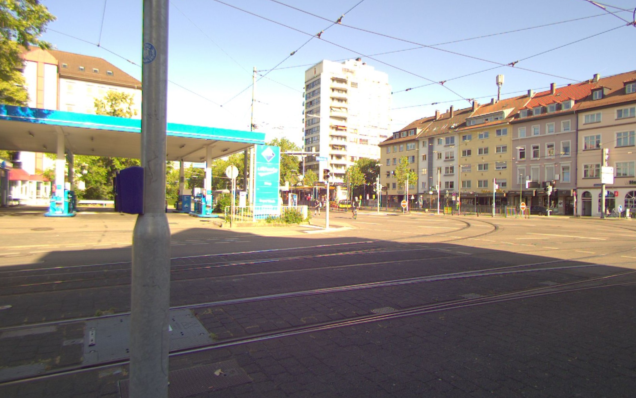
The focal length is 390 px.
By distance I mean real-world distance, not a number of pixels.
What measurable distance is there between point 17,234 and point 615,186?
6181 centimetres

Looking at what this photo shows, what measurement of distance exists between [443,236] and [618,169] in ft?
166

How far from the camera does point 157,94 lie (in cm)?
168

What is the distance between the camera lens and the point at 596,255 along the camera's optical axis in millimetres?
9480

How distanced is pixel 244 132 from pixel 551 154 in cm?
5204

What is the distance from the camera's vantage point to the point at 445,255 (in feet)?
29.9

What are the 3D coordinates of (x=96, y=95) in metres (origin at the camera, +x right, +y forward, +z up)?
(-31.89, 55.58, 14.27)

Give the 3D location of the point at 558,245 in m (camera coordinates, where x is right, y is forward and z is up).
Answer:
(7.19, 11.51, -1.34)

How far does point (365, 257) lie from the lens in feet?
27.9

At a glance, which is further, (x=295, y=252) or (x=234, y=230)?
(x=234, y=230)

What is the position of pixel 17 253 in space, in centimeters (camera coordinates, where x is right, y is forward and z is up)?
(-715, 923, -125)

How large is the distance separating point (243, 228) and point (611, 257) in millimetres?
12573

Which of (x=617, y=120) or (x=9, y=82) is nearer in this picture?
(x=9, y=82)

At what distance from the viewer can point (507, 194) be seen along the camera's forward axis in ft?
208

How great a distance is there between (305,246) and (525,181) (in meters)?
59.9

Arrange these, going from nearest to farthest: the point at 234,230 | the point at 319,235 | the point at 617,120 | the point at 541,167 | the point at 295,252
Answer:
the point at 295,252
the point at 319,235
the point at 234,230
the point at 617,120
the point at 541,167

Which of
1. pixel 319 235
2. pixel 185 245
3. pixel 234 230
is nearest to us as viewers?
pixel 185 245

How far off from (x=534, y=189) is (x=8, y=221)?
6245cm

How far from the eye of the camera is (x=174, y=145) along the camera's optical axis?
2788 centimetres

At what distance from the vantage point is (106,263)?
24.8 feet

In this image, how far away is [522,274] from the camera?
23.3 feet

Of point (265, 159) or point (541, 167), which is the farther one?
point (541, 167)

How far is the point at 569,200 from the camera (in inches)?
2201
